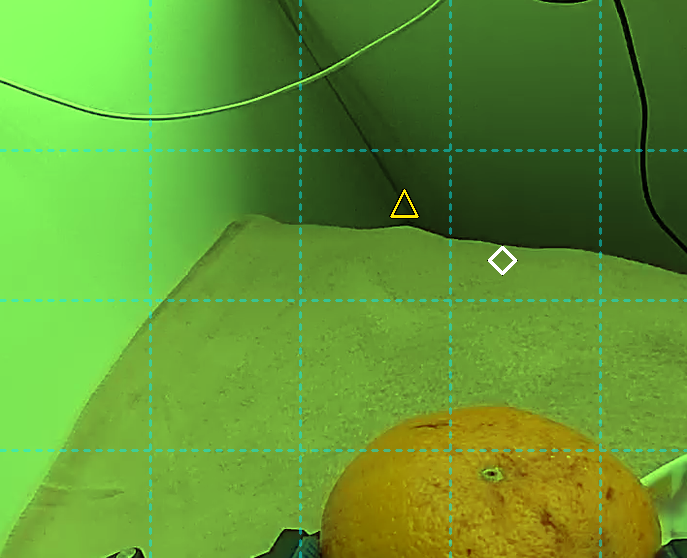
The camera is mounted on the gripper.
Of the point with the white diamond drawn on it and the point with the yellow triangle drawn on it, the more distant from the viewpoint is the point with the yellow triangle drawn on it.
